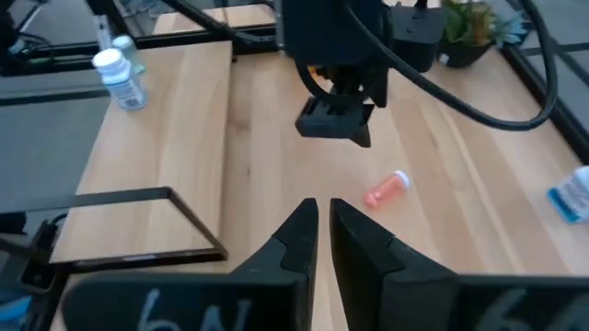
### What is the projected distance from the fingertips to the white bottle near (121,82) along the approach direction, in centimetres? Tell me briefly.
35.6 centimetres more.

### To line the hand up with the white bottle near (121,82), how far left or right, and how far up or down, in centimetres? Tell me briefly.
Shift it 26.7 centimetres to the left and 1.4 centimetres up.

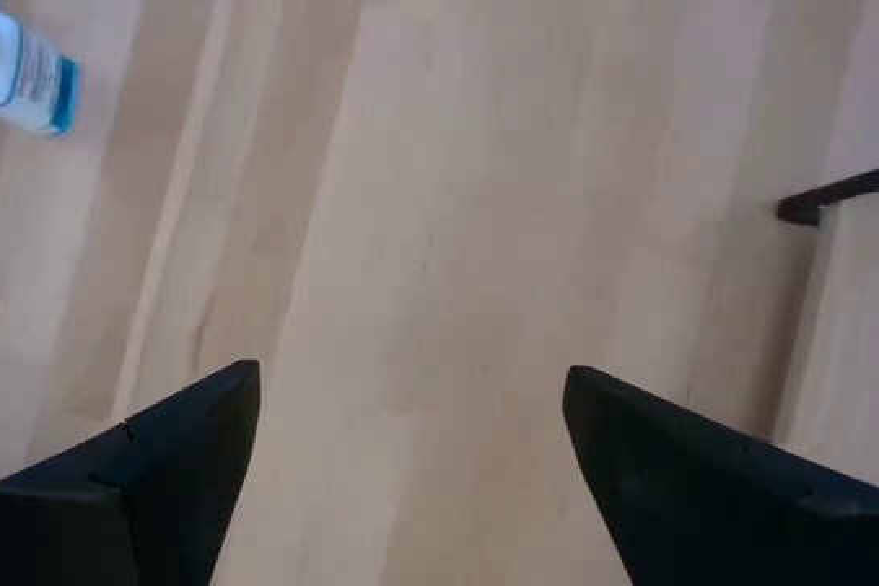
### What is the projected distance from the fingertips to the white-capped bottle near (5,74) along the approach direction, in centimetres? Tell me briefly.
21.0 centimetres more.

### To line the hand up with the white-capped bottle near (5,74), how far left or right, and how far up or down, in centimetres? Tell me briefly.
Shift it 20.7 centimetres to the left and 7.3 centimetres up.

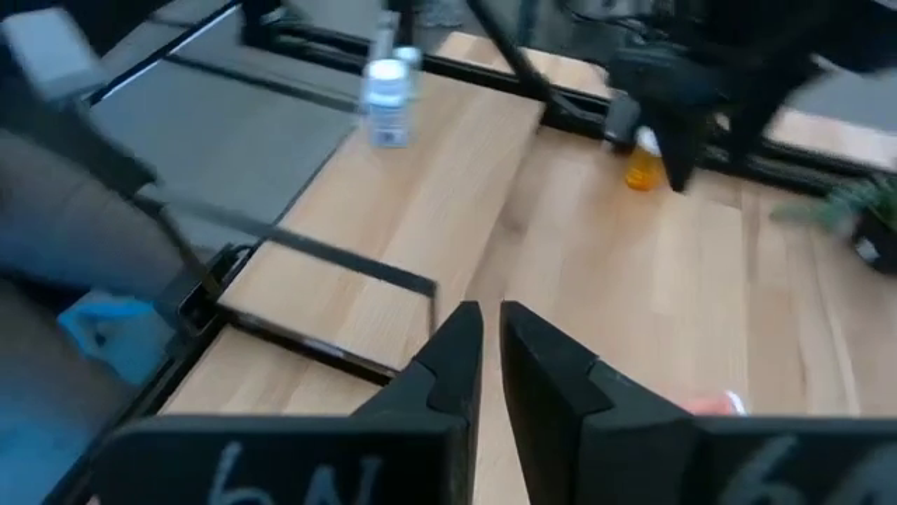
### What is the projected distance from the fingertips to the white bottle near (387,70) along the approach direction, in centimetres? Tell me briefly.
40.9 centimetres more.

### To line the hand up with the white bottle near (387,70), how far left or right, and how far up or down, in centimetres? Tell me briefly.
Shift it 7.5 centimetres to the left and 6.4 centimetres up.

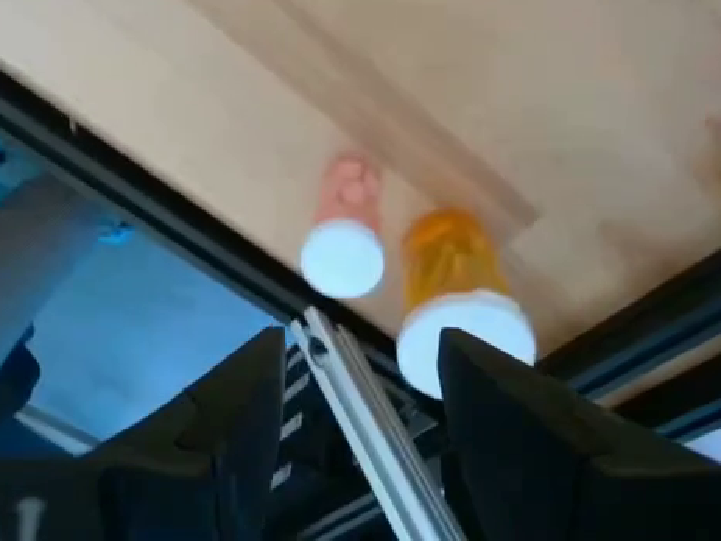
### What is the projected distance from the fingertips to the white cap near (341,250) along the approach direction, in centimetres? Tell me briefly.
5.1 centimetres more.

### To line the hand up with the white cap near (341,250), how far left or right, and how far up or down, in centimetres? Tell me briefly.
Shift it 0.5 centimetres to the left and 0.3 centimetres up.

